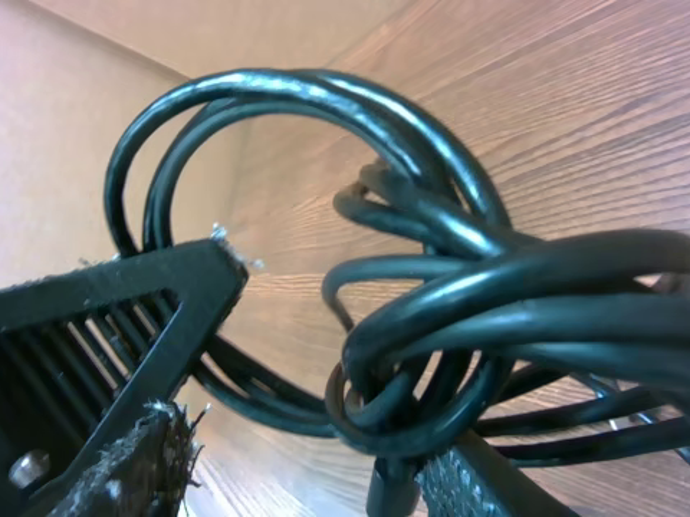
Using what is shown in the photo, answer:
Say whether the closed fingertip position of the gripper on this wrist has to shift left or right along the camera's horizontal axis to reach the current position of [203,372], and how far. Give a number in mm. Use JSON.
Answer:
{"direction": "left", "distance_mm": 29}

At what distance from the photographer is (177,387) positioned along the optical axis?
0.11 metres

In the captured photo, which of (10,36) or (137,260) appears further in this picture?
(10,36)

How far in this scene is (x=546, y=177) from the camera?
39.2 centimetres

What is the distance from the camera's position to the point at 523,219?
1.313 ft

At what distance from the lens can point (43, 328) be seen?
102 mm

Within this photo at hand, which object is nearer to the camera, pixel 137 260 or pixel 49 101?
pixel 137 260

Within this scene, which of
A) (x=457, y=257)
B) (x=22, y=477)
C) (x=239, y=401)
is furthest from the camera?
(x=239, y=401)

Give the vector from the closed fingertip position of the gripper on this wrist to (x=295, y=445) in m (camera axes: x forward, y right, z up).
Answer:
(0.494, -0.057, -0.203)

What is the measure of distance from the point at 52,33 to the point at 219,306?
3.314 feet

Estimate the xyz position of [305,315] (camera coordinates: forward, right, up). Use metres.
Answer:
(0.649, -0.056, -0.079)

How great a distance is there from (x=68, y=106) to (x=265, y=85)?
961mm

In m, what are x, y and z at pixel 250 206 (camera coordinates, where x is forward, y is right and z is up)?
(0.927, -0.190, 0.105)

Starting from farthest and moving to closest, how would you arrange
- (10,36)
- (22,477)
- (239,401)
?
(10,36) → (239,401) → (22,477)

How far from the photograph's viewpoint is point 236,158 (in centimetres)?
103.8

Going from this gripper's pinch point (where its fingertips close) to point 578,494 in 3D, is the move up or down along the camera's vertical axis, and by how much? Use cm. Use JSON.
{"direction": "down", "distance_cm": 11.9}

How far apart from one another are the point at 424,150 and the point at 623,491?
12.25 inches

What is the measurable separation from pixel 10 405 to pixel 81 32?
1013mm

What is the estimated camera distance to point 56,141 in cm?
84.2

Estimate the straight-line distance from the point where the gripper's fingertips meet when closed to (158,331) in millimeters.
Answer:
44

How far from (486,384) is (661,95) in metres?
0.35

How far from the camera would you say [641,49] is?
1.160 feet

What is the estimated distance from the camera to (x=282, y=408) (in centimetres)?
11.8

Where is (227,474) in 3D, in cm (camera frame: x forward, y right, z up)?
(71.8, -18.4, -33.8)

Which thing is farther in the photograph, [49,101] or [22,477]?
[49,101]

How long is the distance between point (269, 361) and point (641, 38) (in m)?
0.57

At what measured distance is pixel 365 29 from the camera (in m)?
0.70
